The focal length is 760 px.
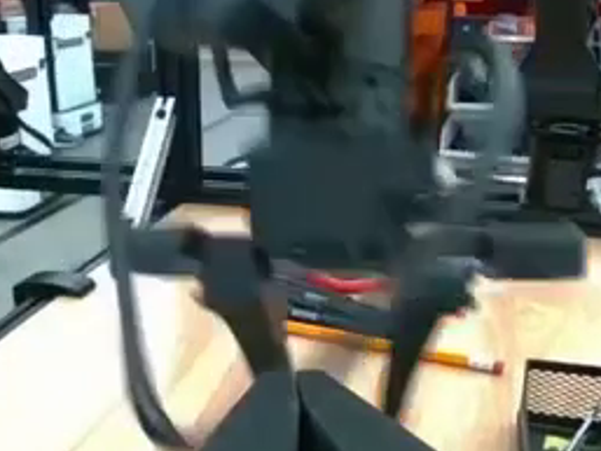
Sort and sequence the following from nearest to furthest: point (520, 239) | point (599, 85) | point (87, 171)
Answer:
point (520, 239), point (599, 85), point (87, 171)

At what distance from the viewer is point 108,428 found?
15.21 inches

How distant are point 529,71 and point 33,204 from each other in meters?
2.748

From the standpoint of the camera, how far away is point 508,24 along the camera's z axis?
209.1 cm

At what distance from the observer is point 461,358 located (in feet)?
1.531

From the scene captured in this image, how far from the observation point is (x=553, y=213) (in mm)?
671

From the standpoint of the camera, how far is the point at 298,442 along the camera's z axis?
83 millimetres

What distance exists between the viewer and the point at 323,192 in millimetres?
282

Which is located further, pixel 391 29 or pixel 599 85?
pixel 599 85

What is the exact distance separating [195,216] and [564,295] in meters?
0.325

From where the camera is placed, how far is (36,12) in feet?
10.718

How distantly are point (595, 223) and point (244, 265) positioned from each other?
44.1cm

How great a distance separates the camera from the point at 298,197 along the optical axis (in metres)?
0.285

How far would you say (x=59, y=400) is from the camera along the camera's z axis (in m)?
0.411

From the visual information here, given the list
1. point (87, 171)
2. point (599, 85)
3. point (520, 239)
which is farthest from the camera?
point (87, 171)

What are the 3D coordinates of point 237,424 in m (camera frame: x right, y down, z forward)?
(-0.007, 0.022, 0.084)

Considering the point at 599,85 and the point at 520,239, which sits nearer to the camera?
the point at 520,239

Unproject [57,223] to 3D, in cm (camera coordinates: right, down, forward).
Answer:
(-96.3, -1.0, 291.9)

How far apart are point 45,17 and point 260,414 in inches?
140.92

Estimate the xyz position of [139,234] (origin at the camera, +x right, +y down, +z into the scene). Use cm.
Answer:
(-6.6, 0.4, 30.4)

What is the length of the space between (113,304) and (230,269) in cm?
25.2

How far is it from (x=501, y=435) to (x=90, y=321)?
271 millimetres
